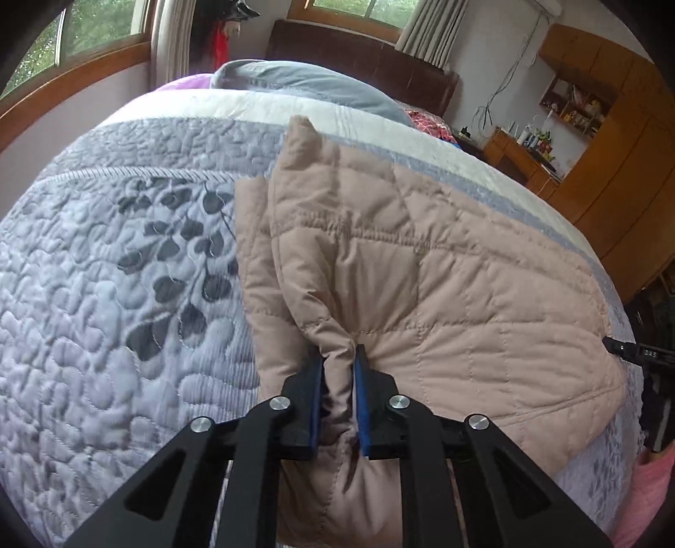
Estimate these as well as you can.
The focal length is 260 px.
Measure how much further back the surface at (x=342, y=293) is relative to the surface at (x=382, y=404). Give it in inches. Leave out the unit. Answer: 2.1
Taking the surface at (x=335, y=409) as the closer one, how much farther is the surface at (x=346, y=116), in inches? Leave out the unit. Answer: 11.2
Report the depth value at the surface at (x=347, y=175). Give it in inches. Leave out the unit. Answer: 6.6
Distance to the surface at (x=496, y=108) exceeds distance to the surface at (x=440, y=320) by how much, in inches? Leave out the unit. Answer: 71.9
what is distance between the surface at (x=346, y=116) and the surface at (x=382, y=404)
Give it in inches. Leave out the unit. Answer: 18.3
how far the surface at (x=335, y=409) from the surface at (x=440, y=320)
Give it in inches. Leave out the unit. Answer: 3.2
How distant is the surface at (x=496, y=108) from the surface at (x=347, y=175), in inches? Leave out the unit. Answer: 126.2
